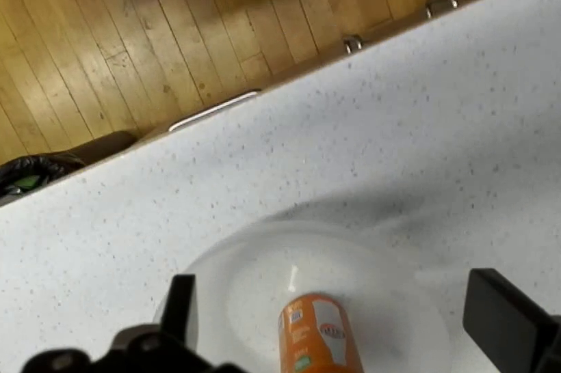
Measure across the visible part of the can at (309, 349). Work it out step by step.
Actual span ≈ 5.0 cm
Opposite edges: (279, 355), (354, 342)
Span in pixels = √((354 − 279)² + (355 − 342)²) = 76 px
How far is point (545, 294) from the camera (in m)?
0.39
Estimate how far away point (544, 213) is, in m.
0.37
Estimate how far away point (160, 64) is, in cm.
120.2
